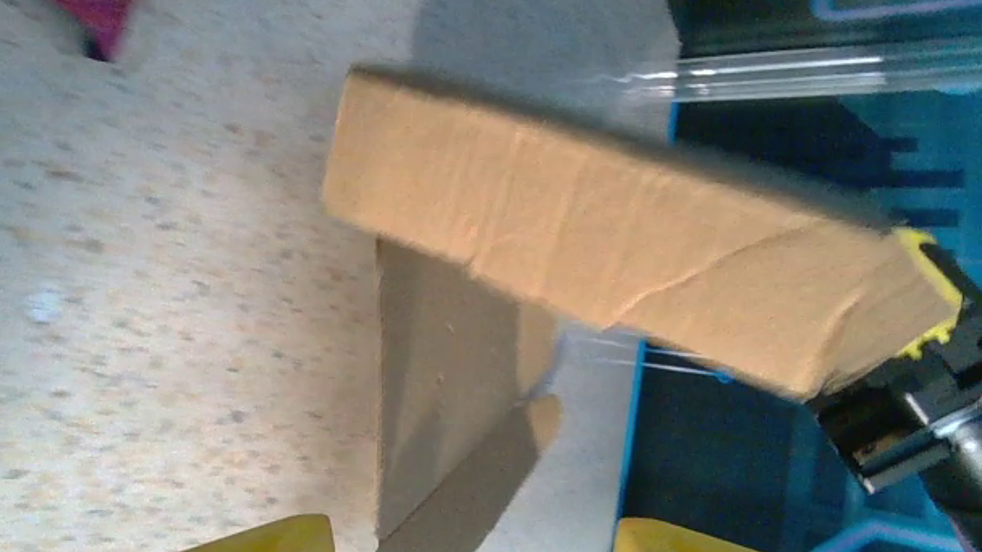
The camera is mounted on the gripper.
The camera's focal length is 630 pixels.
To grab the cardboard at x=520, y=216, do I steer left or right? From what I can see, right.
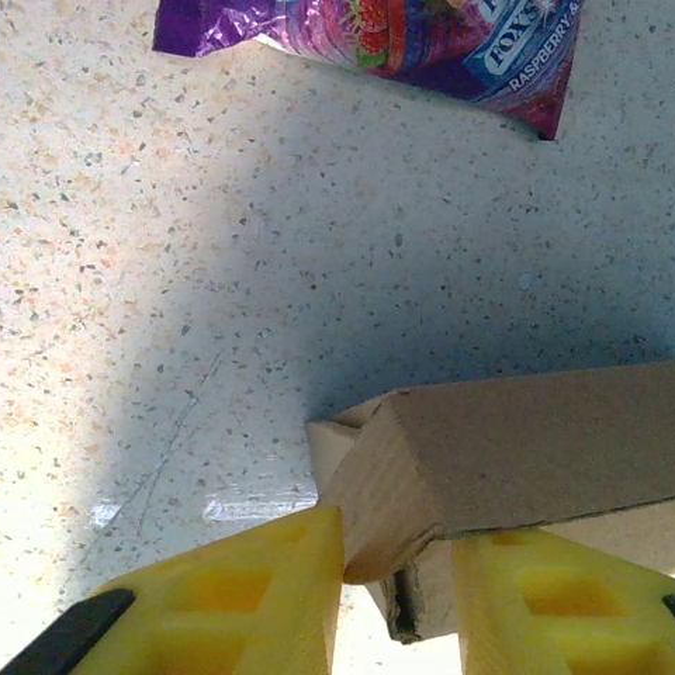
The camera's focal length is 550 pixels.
To grab the purple snack packet, do I steer left or right? From what I can see, right.
